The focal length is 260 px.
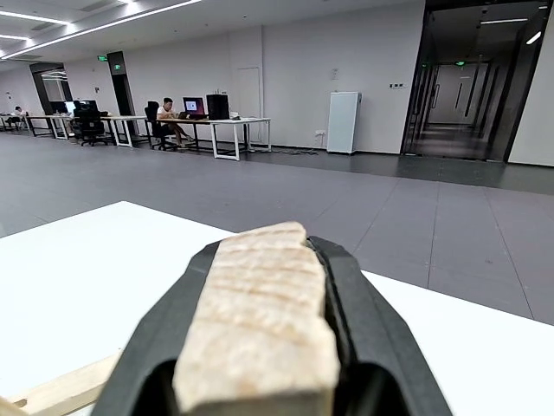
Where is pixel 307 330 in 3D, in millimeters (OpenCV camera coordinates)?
(7, 25, 61)

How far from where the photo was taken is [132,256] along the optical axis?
1.691 ft

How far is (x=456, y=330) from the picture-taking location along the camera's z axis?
340 mm

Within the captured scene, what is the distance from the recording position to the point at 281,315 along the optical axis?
64 millimetres

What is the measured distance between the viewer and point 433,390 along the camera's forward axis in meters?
0.055

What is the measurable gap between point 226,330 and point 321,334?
0.074ft

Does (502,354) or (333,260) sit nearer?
(333,260)

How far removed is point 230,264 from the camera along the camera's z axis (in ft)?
0.258

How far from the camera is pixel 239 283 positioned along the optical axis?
0.072m

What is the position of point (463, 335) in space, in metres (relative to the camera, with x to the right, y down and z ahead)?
(0.237, 0.141, 0.331)

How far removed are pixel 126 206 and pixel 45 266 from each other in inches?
12.19

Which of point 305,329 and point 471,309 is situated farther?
point 471,309

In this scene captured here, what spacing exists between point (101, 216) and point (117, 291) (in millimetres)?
370

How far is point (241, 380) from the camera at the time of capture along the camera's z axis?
55 mm

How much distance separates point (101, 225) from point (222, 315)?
0.712 meters

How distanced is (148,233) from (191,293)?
596 mm

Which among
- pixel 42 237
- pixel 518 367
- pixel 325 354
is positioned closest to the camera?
pixel 325 354

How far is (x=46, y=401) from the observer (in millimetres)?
239

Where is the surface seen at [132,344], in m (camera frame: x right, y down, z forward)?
(-0.035, 0.029, 0.064)

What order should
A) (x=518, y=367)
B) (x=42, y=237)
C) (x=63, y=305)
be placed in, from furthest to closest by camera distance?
(x=42, y=237)
(x=63, y=305)
(x=518, y=367)

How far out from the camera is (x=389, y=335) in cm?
6.3

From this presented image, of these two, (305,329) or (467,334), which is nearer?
(305,329)

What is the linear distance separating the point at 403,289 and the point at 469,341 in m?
0.105
